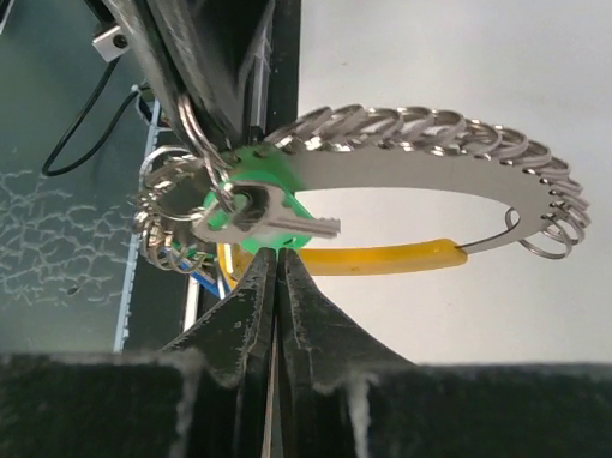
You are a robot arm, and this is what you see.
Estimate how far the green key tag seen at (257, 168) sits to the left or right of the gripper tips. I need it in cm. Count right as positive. -0.4
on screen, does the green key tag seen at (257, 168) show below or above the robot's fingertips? above
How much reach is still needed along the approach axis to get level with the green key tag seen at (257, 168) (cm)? 0.9
